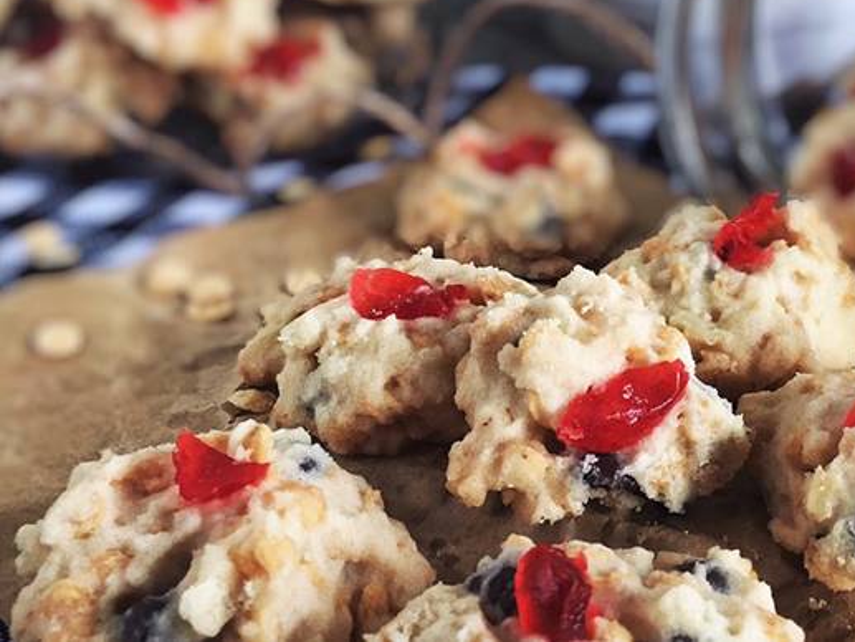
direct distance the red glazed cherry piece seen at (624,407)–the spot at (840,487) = 3.0 cm
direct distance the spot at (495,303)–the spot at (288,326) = 2.8 cm
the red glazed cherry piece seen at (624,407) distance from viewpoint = 29.3 cm
